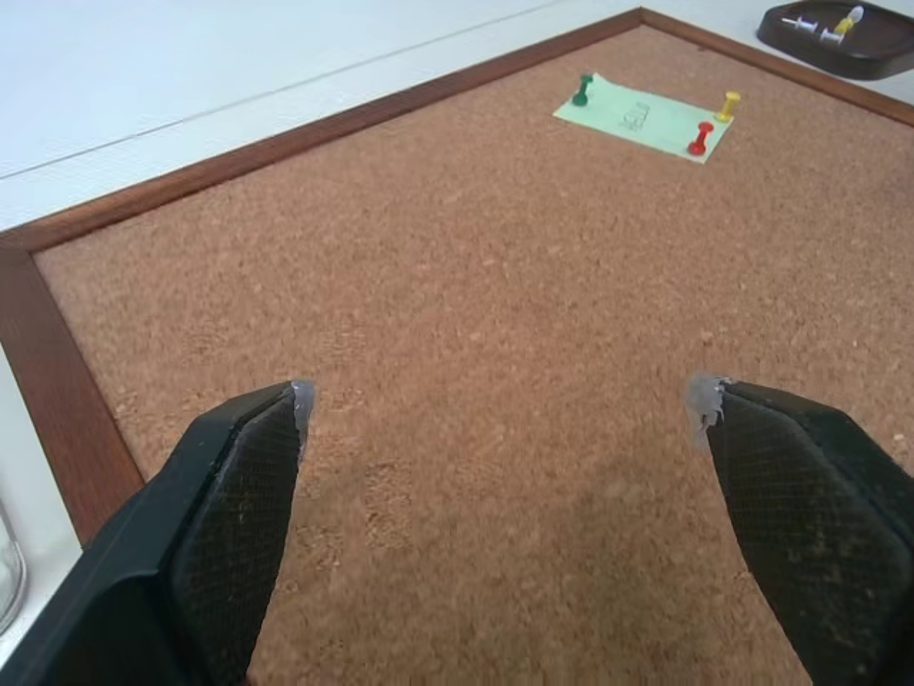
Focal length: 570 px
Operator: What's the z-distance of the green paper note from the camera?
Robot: 27.2 cm
